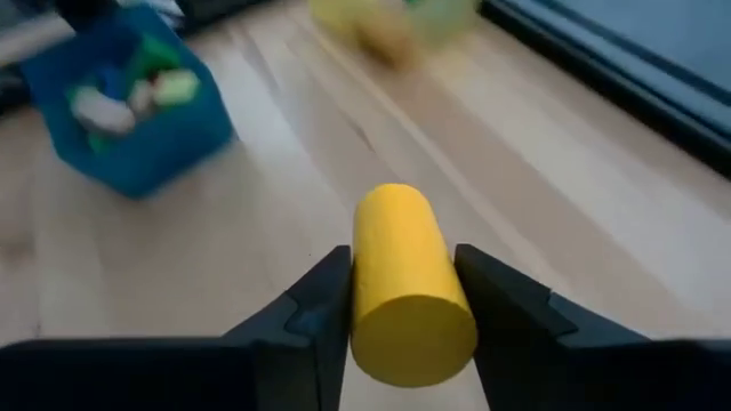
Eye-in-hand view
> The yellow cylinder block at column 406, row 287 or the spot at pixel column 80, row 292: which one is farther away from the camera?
the spot at pixel column 80, row 292
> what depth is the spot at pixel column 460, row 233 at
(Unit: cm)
roughly 27.0 cm
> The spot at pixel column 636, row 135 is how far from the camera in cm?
roughly 29.6 cm
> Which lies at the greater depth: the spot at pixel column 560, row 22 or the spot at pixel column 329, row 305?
the spot at pixel column 560, row 22
